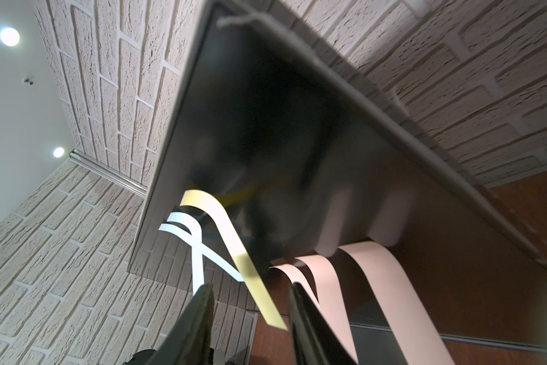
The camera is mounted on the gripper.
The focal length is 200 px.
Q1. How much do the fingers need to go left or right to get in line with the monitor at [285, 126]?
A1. right by 0.4 inches

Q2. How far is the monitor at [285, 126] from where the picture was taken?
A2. 2.4 inches

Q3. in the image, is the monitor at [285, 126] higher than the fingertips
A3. yes

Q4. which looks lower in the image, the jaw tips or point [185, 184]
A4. the jaw tips

